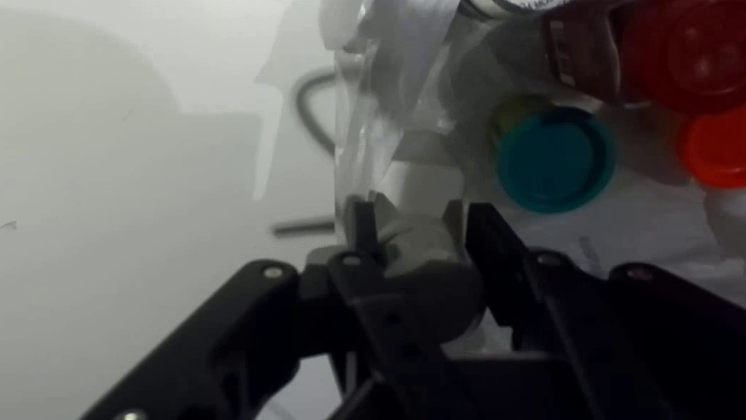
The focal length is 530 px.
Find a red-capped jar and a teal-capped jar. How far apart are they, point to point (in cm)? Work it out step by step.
Red-capped jar: at (676, 44), depth: about 16.4 cm
Teal-capped jar: at (552, 142), depth: about 23.6 cm
Gap across the image: about 2.9 cm
Depth gap = 23.6 - 16.4 = 7.2 cm
Total distance = sqrt(gap across the image^2 + depth gap^2) = sqrt(2.9^2 + 7.2^2) = 7.8 cm
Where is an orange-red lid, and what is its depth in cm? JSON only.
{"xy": [730, 141], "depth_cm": 22.4}
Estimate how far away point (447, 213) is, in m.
0.168
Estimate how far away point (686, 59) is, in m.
0.165
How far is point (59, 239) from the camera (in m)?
0.334
